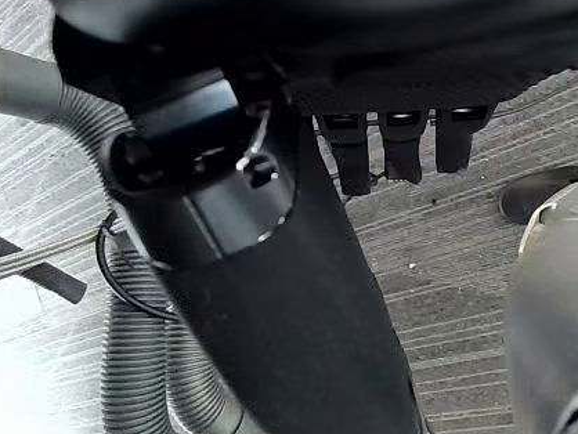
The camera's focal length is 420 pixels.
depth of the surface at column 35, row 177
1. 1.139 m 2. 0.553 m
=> 1
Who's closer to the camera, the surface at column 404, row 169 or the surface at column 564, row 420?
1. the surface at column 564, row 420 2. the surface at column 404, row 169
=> 1
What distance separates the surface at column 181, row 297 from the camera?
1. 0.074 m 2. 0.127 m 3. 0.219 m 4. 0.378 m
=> 1
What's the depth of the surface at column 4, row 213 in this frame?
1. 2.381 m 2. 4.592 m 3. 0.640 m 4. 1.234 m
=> 4
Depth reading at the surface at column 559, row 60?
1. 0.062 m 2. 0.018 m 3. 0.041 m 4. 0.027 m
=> 1
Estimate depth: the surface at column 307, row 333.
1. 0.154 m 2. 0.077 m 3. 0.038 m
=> 2
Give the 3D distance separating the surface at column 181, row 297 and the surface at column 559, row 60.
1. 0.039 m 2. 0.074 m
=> 2
